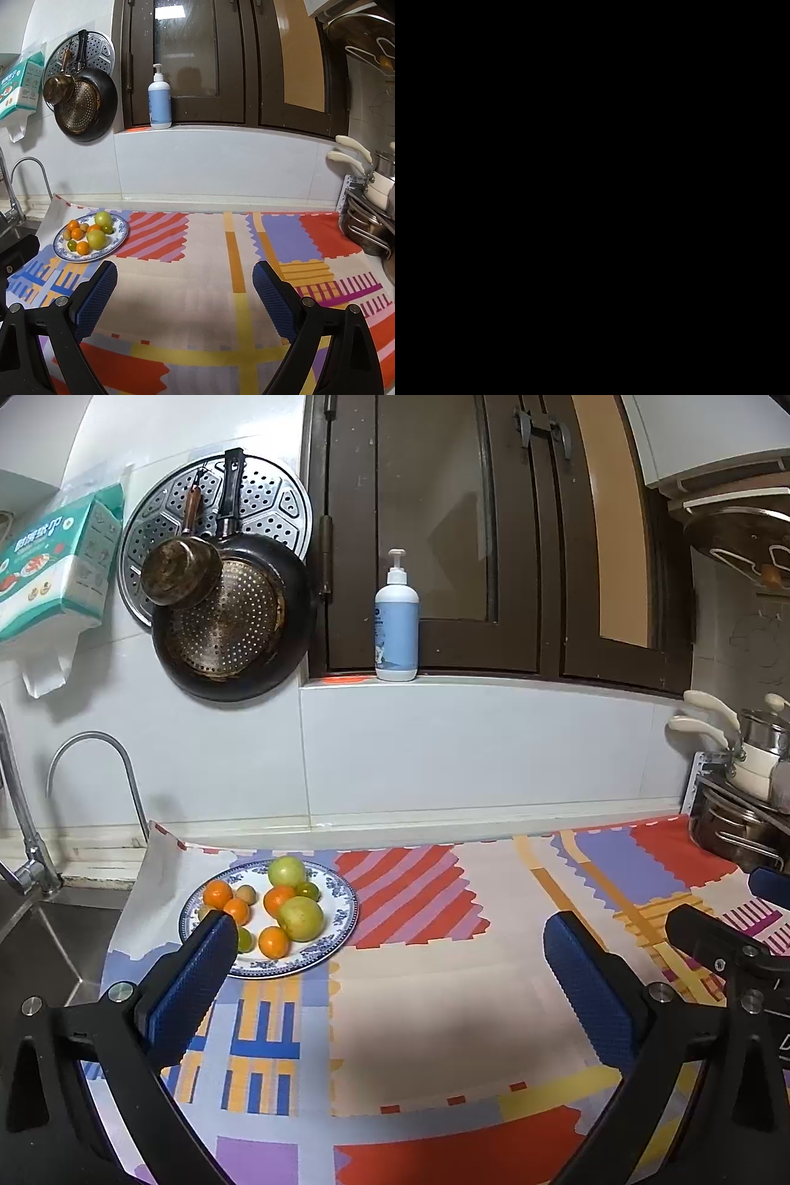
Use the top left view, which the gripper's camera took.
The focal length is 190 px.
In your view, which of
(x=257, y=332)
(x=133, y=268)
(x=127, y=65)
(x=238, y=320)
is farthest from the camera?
(x=127, y=65)

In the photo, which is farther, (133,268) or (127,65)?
(127,65)

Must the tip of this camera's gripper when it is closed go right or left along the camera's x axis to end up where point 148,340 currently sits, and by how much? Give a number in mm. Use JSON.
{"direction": "left", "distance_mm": 63}

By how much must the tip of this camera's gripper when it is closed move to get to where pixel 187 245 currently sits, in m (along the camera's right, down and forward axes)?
(-0.014, 0.069, 0.301)

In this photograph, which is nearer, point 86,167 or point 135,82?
point 135,82

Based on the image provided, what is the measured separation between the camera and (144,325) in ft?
0.77

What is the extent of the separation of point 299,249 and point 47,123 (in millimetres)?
848

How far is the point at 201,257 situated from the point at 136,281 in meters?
0.15

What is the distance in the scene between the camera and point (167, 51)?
0.43 m

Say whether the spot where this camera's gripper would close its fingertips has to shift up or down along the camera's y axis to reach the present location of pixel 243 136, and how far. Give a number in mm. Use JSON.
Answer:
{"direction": "up", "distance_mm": 204}

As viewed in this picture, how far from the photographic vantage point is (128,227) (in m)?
0.49

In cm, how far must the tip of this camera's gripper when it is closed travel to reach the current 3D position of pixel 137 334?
20.6

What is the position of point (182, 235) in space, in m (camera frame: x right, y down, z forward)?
(-0.037, 0.096, 0.462)

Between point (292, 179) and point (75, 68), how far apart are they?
71.4 centimetres

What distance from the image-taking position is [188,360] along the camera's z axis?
0.19 m

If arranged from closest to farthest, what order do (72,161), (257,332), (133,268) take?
1. (257,332)
2. (133,268)
3. (72,161)

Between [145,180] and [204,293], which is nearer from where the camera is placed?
[204,293]

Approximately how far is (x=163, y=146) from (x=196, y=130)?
9.9cm

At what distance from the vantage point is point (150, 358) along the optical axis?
0.18 meters

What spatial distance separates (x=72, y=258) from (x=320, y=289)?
547 millimetres

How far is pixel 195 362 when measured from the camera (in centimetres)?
18.4

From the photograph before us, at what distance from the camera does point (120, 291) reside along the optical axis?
293mm

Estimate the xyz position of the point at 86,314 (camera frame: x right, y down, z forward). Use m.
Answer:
(-0.049, 0.052, 0.061)

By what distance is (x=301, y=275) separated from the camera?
0.33 m

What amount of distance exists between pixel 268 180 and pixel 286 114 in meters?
0.22

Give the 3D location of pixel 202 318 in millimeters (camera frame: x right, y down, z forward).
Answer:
(11, 193, 255)

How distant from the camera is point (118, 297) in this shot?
28.3 cm
